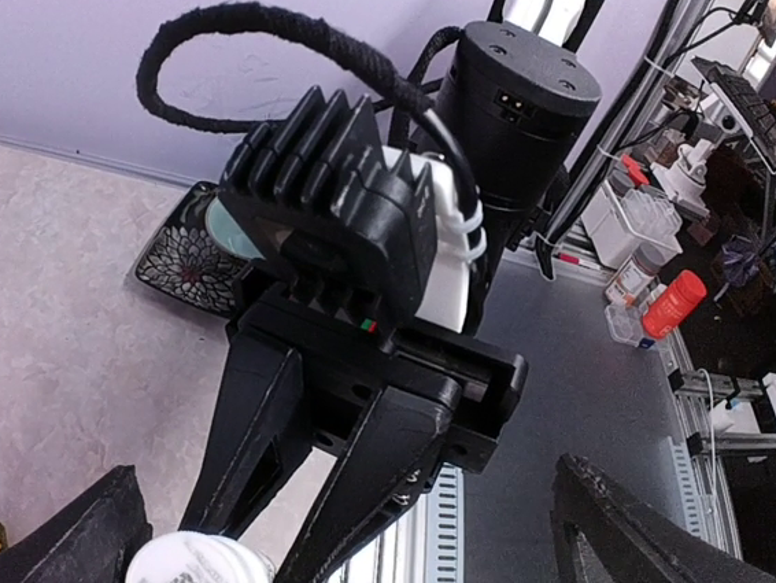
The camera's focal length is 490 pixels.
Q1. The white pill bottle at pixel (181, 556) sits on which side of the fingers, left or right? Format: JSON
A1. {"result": "left"}

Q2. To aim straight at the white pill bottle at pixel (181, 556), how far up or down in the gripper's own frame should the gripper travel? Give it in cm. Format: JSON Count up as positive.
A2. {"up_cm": -0.1}

